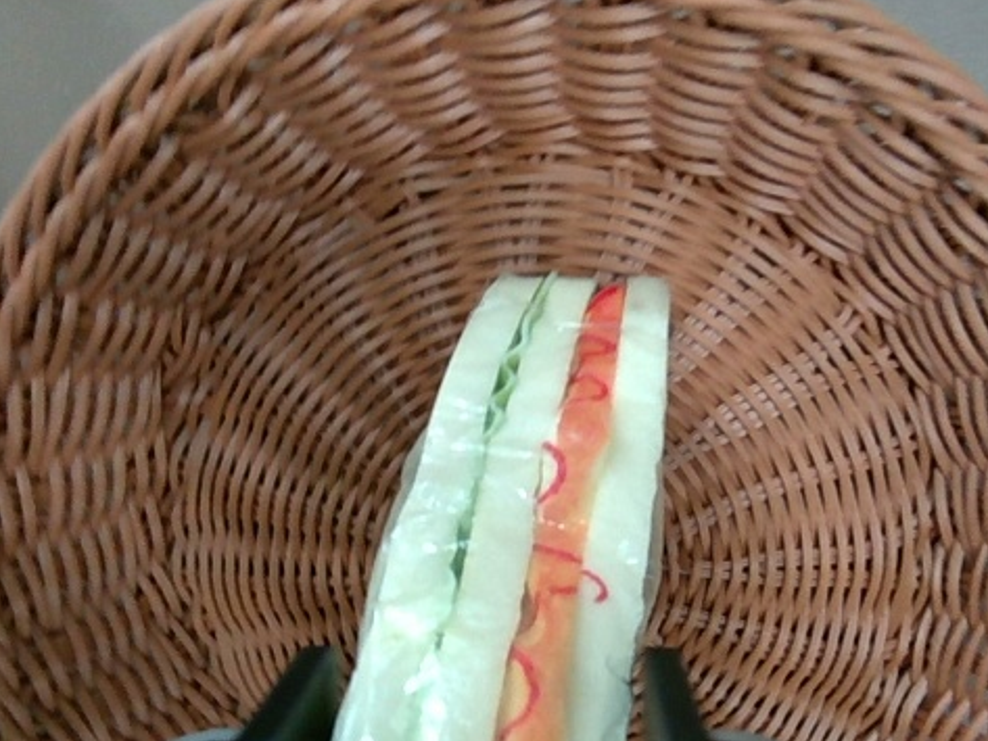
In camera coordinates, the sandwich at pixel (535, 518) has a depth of 0.157 metres.
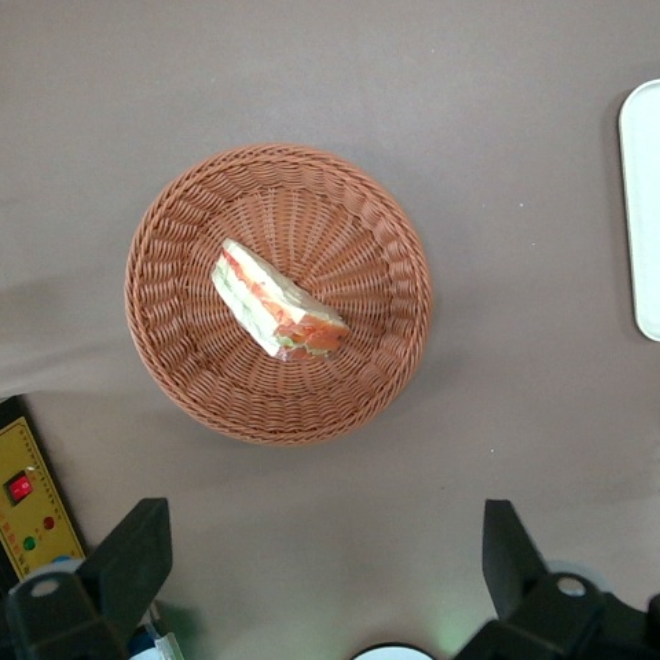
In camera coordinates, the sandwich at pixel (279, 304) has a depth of 0.454 metres.
